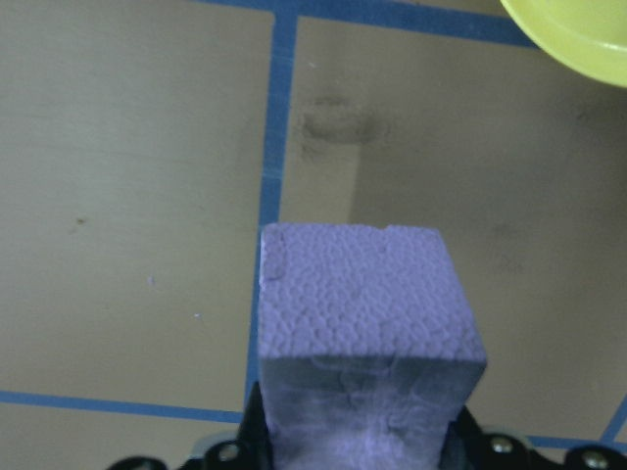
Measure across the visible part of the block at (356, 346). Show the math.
Real size ≈ 5.4 cm
Endpoints: (258, 346), (482, 346)
Apparent size = 482 - 258 = 224 px
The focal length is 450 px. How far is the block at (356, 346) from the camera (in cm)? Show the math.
Distance from the camera = focal length × real size / apparent size = 450 × 5.4 / 224 = 10.8 cm
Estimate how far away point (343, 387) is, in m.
0.112
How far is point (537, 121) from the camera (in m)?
0.216
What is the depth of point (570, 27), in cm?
19.2
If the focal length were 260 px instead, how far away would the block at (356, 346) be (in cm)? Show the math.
Distance from the camera = focal length × real size / apparent size = 260 × 5.4 / 224 = 6.3 cm
